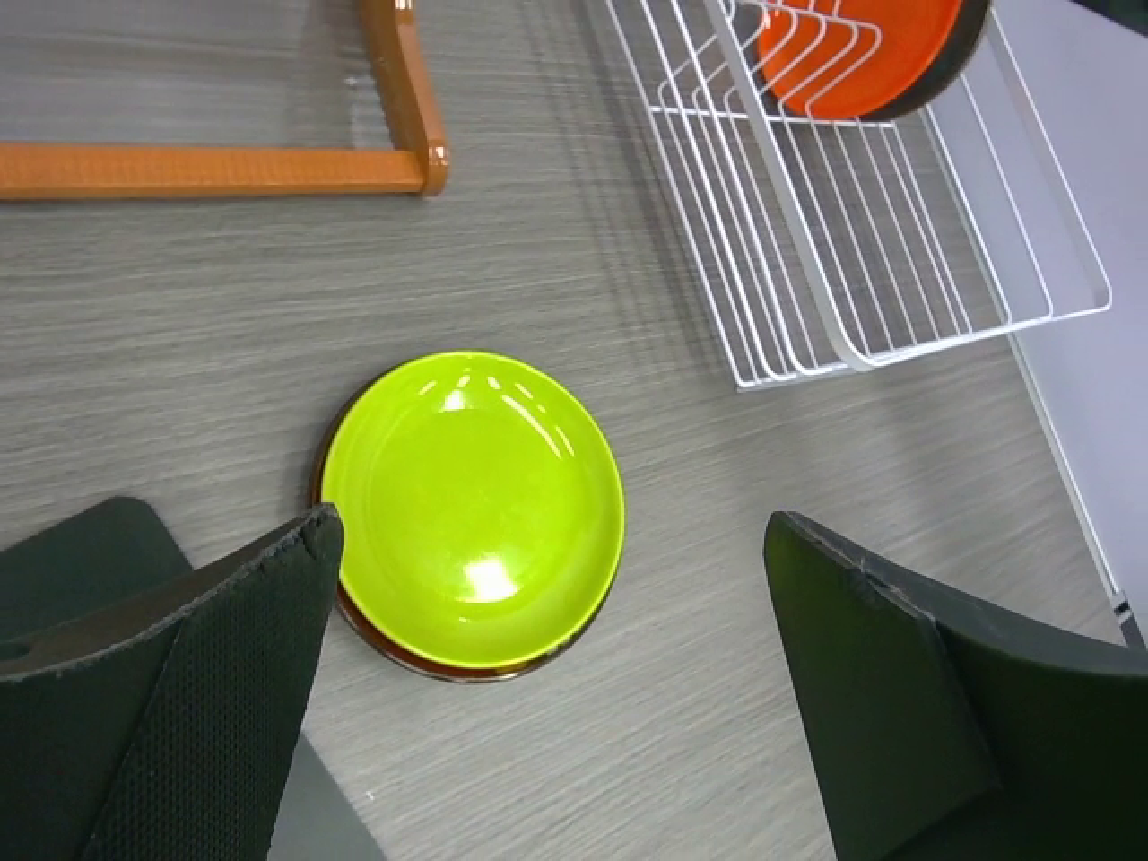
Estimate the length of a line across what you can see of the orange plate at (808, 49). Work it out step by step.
Real size ~ 12.7 cm
Edge pixels: (765, 60), (933, 60)
Size in the image = 933 - 765 = 168 px
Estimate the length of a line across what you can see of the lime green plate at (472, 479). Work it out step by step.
Real size ~ 14.9 cm
Edge pixels: (439, 354), (511, 662)
Size in the image = sqrt((511 - 439)**2 + (662 - 354)**2) = 316 px
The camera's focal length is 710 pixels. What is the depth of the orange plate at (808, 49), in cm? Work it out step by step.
Distance = focal length * real size / size in the image = 710 * 12.7 / 168 = 53.7 cm
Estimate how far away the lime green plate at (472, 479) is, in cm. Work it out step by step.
Distance = focal length * real size / size in the image = 710 * 14.9 / 316 = 33.5 cm
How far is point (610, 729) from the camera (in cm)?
36.0
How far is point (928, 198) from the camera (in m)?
0.637
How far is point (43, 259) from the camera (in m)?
0.294
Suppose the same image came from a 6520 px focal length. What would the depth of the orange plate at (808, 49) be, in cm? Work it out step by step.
Distance = focal length * real size / size in the image = 6520 * 12.7 / 168 = 492.9 cm
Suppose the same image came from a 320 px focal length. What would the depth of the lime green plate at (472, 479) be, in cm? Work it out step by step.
Distance = focal length * real size / size in the image = 320 * 14.9 / 316 = 15.1 cm
